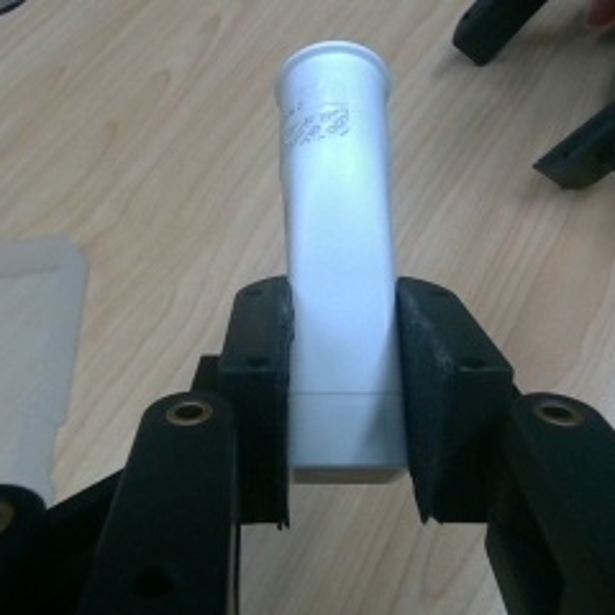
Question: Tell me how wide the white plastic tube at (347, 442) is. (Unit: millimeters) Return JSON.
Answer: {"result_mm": 19}

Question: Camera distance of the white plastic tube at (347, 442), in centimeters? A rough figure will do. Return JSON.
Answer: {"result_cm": 9}

